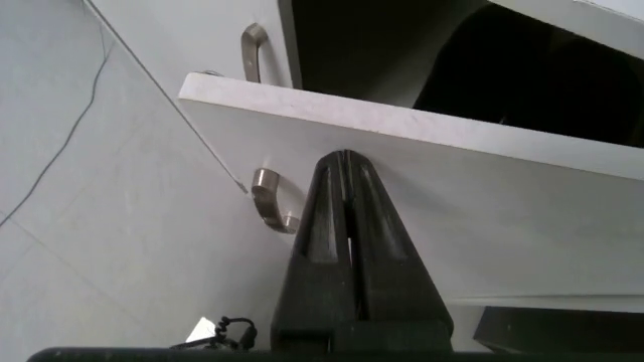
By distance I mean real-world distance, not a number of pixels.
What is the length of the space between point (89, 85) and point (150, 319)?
823 mm

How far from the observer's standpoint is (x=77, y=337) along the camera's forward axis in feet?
2.896

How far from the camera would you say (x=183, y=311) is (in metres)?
0.917

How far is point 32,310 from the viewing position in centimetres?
90.2

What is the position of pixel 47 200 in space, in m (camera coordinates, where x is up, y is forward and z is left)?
(-0.061, 1.000, 0.842)

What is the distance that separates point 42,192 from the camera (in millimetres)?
1008

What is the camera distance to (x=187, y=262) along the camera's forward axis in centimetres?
96.4

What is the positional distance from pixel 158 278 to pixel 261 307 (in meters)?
0.308

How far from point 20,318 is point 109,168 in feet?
1.536

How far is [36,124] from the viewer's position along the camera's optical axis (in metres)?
1.075

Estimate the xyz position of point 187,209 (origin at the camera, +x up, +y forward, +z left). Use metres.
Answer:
(-0.090, 1.020, 0.416)

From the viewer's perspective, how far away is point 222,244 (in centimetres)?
99.4

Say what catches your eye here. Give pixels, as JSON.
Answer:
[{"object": "curved metal handle", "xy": [274, 199]}]

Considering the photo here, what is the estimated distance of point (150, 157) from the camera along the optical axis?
1.070 m

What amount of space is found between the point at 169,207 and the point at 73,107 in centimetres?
50.2
